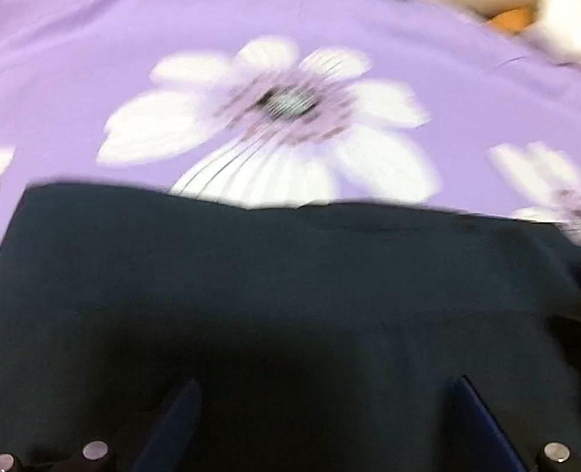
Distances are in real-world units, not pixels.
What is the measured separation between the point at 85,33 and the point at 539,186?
0.466 m

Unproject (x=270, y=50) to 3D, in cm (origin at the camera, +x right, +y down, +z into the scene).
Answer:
(-2.2, -17.8, 31.1)

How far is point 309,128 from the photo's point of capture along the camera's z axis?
9.46 inches

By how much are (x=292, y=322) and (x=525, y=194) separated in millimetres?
246

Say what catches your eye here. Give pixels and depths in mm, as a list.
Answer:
- purple bedspread [384,37]: 371 mm
- dark navy garment [267,289]: 136 mm

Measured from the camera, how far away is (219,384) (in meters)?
0.113

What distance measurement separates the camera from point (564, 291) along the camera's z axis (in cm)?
15.7

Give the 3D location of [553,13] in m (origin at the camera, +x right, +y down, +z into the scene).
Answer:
(0.402, -0.381, 0.380)

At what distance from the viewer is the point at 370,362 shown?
0.410 ft

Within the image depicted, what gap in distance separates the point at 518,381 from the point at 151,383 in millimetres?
148

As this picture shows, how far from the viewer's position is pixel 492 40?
408mm

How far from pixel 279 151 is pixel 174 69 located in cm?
13.1

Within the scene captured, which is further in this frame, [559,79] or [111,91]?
[559,79]

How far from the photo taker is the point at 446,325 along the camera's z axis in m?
0.139

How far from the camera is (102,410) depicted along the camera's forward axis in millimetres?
97

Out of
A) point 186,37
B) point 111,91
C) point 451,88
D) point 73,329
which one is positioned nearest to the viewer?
point 73,329

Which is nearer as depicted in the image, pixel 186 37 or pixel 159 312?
pixel 159 312

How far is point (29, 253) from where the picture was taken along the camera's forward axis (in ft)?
0.400
